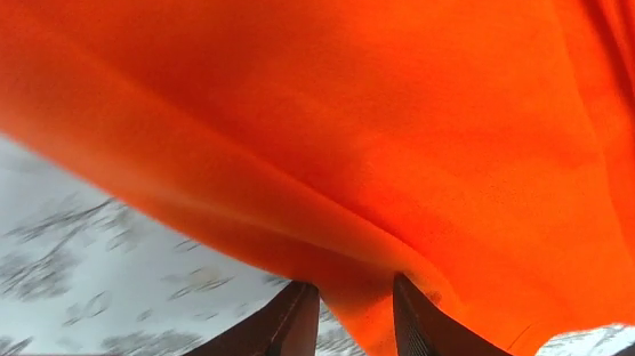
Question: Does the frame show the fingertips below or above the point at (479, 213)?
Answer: below

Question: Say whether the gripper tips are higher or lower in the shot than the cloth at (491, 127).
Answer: lower

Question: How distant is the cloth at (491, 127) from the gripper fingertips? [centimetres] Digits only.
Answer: 6.5

